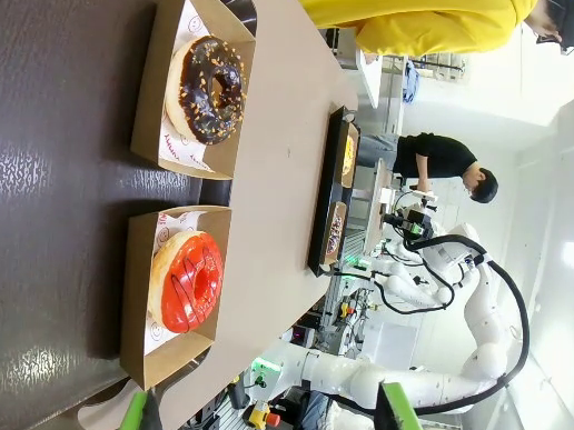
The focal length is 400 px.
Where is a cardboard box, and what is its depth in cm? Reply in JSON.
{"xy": [139, 251], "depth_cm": 28.0}
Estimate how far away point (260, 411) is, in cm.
117.9
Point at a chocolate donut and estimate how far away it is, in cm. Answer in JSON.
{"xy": [204, 90], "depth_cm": 28.8}
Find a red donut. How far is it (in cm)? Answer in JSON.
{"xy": [186, 270], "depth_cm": 32.8}
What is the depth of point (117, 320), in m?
0.308
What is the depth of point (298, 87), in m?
0.603
